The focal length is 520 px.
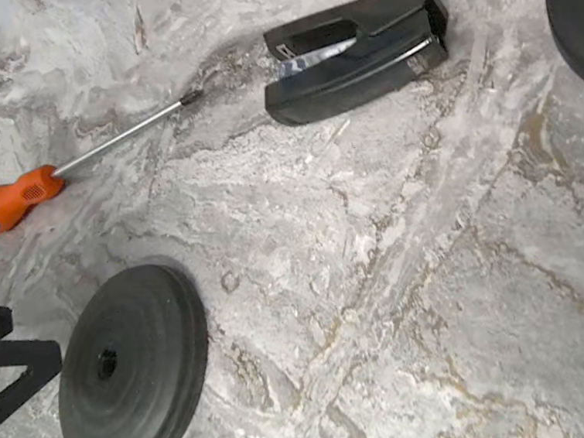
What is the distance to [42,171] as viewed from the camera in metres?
0.441

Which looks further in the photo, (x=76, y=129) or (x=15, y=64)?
(x=15, y=64)

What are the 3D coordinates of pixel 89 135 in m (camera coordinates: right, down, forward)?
(-0.158, -0.065, 0.453)

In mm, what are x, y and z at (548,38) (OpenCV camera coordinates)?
(118, -78, 219)

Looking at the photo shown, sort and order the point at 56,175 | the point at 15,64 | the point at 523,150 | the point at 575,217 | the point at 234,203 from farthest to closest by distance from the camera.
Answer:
the point at 15,64, the point at 56,175, the point at 234,203, the point at 523,150, the point at 575,217

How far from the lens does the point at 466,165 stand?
23.0cm

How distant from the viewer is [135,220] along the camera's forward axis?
380 millimetres

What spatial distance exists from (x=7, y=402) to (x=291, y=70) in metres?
0.207

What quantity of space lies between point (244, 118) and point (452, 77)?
14.2cm

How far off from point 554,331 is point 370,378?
8.3 cm

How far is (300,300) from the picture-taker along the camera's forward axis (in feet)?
0.890

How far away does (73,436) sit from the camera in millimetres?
332

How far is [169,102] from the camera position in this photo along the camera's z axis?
15.61 inches

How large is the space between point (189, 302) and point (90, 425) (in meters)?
0.085

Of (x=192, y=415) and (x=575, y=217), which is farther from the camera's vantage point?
(x=192, y=415)

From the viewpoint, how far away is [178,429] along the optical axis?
11.55 inches

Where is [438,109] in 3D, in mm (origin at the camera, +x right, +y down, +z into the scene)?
(74, -51, 247)

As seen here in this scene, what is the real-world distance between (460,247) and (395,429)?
0.254 feet

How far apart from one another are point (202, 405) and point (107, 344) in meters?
0.073

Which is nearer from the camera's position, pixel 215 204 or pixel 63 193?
pixel 215 204

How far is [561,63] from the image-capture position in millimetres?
212

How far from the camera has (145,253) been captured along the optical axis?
0.364 metres

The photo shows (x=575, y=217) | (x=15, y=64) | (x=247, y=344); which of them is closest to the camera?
(x=575, y=217)
